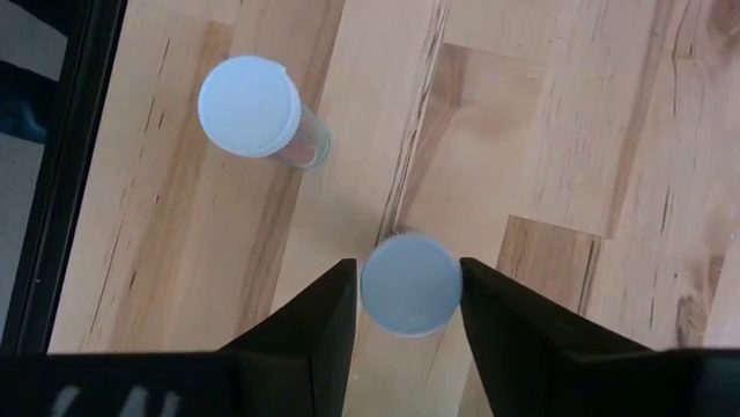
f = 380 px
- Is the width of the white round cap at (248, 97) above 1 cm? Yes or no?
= yes
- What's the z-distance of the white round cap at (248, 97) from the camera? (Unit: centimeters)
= 9.7
